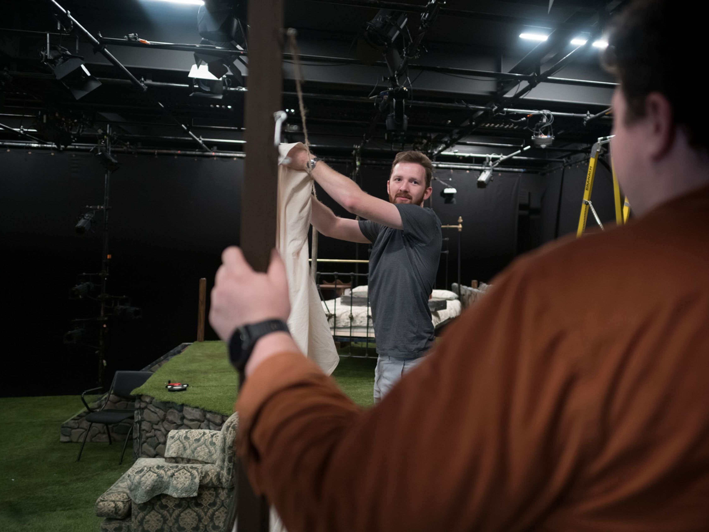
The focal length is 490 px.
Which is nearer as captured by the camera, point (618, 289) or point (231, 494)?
point (618, 289)

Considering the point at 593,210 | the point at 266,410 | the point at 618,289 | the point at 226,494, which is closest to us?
the point at 618,289

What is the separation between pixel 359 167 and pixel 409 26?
10.7 ft

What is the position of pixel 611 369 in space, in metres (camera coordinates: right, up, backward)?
(0.22, -0.09, -0.41)

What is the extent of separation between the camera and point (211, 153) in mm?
8259

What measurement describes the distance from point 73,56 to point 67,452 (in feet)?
13.7

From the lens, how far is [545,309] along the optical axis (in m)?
0.44

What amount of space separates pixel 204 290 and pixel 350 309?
102 inches

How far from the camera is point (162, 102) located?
7.08 meters

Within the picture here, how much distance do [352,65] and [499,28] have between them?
1.85 m

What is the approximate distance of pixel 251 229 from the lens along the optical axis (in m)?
0.71

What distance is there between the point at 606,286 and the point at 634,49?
26cm

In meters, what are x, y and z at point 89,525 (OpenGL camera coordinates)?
(-2.13, -2.08, -4.02)

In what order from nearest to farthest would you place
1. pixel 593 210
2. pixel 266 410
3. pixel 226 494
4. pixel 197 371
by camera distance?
1. pixel 266 410
2. pixel 226 494
3. pixel 593 210
4. pixel 197 371

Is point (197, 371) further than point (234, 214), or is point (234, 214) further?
point (234, 214)

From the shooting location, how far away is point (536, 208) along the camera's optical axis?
9622 millimetres

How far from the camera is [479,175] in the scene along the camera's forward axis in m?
8.64

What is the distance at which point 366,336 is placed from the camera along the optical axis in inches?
243

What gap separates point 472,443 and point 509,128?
8345 mm

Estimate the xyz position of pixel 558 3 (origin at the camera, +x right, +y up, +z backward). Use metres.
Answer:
(1.70, 2.18, -4.06)

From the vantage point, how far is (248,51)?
2.43ft

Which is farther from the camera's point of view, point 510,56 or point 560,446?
point 510,56

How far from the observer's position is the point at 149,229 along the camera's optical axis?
328 inches
